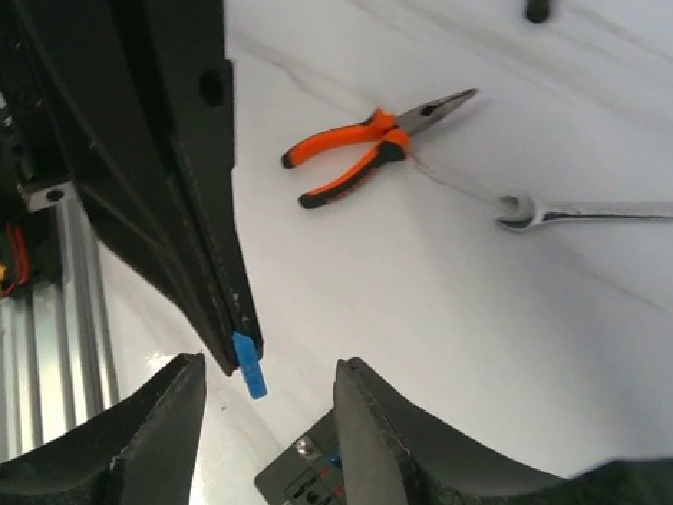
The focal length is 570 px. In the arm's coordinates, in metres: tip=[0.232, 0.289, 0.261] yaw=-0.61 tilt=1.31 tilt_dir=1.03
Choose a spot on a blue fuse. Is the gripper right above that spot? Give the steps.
Blue fuse: pixel (244, 349)
Spot straight below the gripper: (360, 480)
Error right in the picture ≈ -0.007 m
Error up in the picture ≈ 0.011 m
Picture right, in the arm's axes = (cos(yaw), sin(yaw)) = (cos(-0.61), sin(-0.61)) = (0.820, -0.573)
Picture up, in the arm's axes = (-sin(yaw), cos(yaw)) = (0.573, 0.820)
Move = error right * picture right + error up * picture up = -0.007 * (0.820, -0.573) + 0.011 * (0.573, 0.820) = (0.001, 0.013) m
Target = tip + move = (0.232, 0.289) + (0.001, 0.013) = (0.233, 0.302) m
Length of the move = sqrt(0.001^2 + 0.013^2) = 0.013 m
Lined up (within 0.02 m)? 0.013 < 0.02, so yes
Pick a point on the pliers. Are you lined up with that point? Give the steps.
Pliers: pixel (395, 131)
Spot straight below the gripper: (360, 480)
Error right in the picture ≈ 0.045 m
Error up in the picture ≈ 0.255 m
Picture right, in the arm's axes = (cos(yaw), sin(yaw)) = (cos(-0.61), sin(-0.61)) = (0.820, -0.573)
Picture up, in the arm's axes = (-sin(yaw), cos(yaw)) = (0.573, 0.820)
Move = error right * picture right + error up * picture up = 0.045 * (0.820, -0.573) + 0.255 * (0.573, 0.820) = (0.183, 0.183) m
Target = tip + move = (0.232, 0.289) + (0.183, 0.183) = (0.415, 0.472) m
Length of the move = sqrt(0.183^2 + 0.183^2) = 0.259 m
Lined up (within 0.02 m)? 0.259 >= 0.02, so no
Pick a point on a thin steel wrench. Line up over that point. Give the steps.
Thin steel wrench: pixel (525, 213)
Spot straight below the gripper: (360, 480)
Error right in the picture ≈ 0.130 m
Error up in the picture ≈ 0.179 m
Picture right, in the arm's axes = (cos(yaw), sin(yaw)) = (cos(-0.61), sin(-0.61)) = (0.820, -0.573)
Picture up, in the arm's axes = (-sin(yaw), cos(yaw)) = (0.573, 0.820)
Move = error right * picture right + error up * picture up = 0.130 * (0.820, -0.573) + 0.179 * (0.573, 0.820) = (0.209, 0.072) m
Target = tip + move = (0.232, 0.289) + (0.209, 0.072) = (0.441, 0.361) m
Length of the move = sqrt(0.209^2 + 0.072^2) = 0.221 m
Lined up before moving (within 0.02 m)? 0.221 >= 0.02, so no
